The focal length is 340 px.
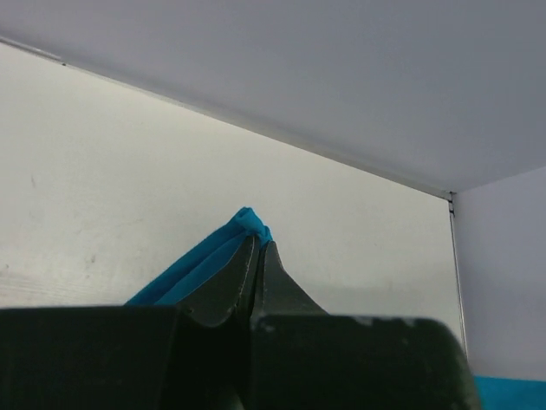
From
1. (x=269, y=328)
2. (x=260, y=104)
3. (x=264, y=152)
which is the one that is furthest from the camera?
(x=264, y=152)

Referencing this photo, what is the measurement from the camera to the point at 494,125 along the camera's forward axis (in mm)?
623

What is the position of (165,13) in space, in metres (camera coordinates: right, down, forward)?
(-0.135, -0.241, 0.427)

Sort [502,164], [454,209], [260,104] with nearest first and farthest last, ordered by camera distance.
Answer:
[260,104]
[502,164]
[454,209]

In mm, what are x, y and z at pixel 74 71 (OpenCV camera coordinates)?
(-308, -207, 523)

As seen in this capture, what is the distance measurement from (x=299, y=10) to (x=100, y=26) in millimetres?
266

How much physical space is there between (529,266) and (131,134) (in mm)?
881

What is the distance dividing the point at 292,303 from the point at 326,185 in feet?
2.130

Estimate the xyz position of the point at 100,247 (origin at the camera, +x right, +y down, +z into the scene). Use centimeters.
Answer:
(-24.4, 6.0, 47.7)

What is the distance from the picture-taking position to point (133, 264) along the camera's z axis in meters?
0.492

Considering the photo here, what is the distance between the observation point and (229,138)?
2.067 ft

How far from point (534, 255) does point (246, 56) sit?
0.763m

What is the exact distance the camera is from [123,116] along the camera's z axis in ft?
1.781

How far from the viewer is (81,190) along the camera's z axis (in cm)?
48.4

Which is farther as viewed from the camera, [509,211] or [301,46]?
[509,211]

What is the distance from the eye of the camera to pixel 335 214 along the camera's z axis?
0.708 m

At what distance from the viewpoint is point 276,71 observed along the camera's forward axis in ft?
1.701

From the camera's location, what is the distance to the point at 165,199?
54.0cm

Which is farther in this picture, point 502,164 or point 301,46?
point 502,164

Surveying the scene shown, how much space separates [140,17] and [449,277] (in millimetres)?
841

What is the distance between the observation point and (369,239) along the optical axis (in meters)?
0.737

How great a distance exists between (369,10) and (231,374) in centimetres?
45.2

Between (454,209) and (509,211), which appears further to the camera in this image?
(454,209)
